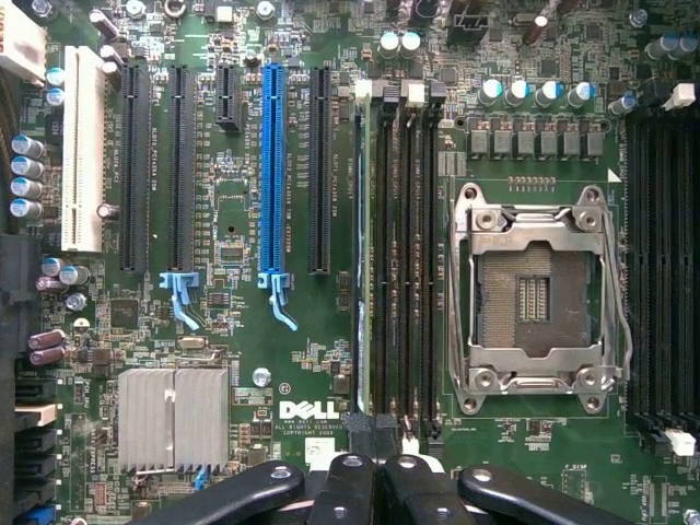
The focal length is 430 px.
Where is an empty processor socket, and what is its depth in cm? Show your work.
Position in the image: (533, 296)
Opposite edges: (530, 393), (535, 205)
Apparent size = sqrt((535 - 530)^2 + (393 - 205)^2) = 188 px
Actual size ≈ 8.4 cm
Distance from the camera = focal length * actual size / apparent size = 430 * 8.4 / 188 = 19.2 cm
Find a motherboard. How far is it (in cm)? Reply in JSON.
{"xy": [246, 362], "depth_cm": 19.4}
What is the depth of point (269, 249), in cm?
18.9
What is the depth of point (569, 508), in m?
0.079
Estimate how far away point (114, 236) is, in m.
0.194
